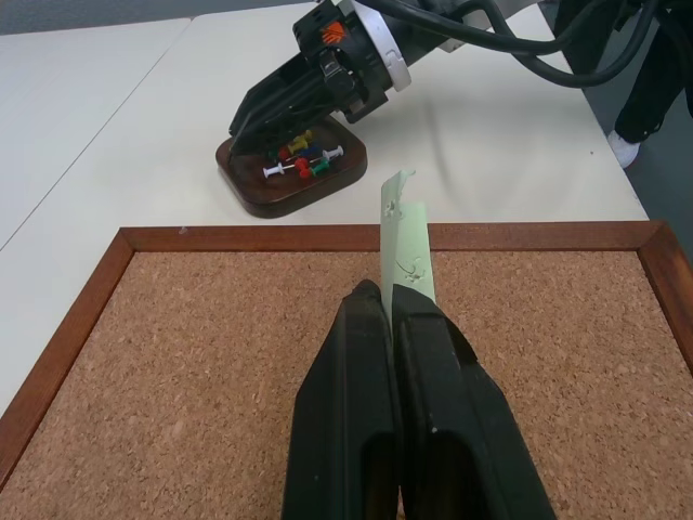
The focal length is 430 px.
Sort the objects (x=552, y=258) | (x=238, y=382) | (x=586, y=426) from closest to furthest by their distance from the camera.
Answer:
(x=586, y=426) → (x=238, y=382) → (x=552, y=258)

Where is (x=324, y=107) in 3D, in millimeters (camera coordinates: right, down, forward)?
(-13, -87, 240)

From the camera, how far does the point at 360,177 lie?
27.5 cm

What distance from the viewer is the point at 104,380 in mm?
191

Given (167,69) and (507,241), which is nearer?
(507,241)

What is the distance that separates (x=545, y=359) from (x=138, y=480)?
165 millimetres

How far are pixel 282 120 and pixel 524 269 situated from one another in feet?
0.510

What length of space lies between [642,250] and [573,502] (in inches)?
4.78

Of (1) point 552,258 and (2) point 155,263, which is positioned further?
(2) point 155,263

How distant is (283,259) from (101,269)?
0.345 feet

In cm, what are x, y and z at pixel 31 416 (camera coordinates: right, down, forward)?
(-13.6, 6.7, 18.2)

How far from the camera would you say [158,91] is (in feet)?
1.358

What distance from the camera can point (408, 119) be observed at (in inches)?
12.43

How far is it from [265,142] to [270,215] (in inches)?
1.77

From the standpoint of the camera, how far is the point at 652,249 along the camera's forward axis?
0.195 meters

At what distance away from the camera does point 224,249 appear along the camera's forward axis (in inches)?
9.29

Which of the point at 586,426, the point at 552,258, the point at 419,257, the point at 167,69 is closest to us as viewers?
the point at 419,257

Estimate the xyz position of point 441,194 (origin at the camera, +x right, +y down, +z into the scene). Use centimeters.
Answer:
(5.6, -4.0, 25.5)

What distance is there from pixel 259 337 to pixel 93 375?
7.8 centimetres

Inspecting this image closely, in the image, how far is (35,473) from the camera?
6.54 inches

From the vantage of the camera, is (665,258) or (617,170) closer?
(665,258)

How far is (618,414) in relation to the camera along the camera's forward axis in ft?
0.502

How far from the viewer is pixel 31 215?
0.307 meters
